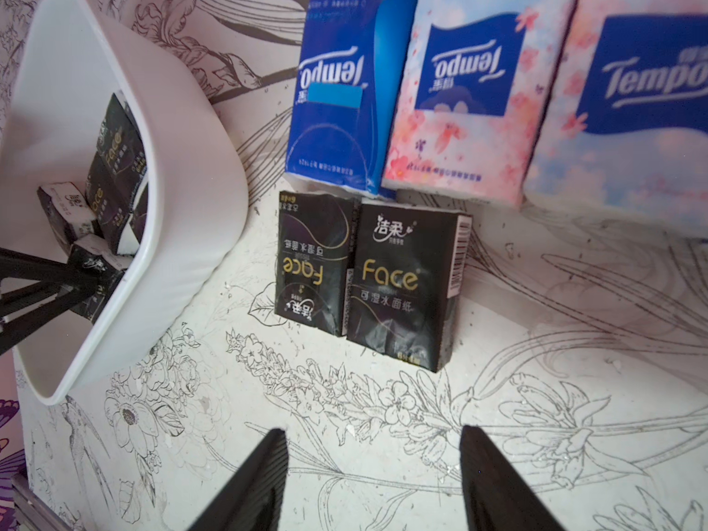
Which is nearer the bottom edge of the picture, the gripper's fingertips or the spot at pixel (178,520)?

The spot at pixel (178,520).

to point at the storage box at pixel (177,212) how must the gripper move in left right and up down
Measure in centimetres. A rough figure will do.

10 cm to the left / 4 cm up.

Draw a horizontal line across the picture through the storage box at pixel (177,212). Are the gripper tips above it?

No.

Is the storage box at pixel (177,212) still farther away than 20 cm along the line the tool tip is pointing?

No.

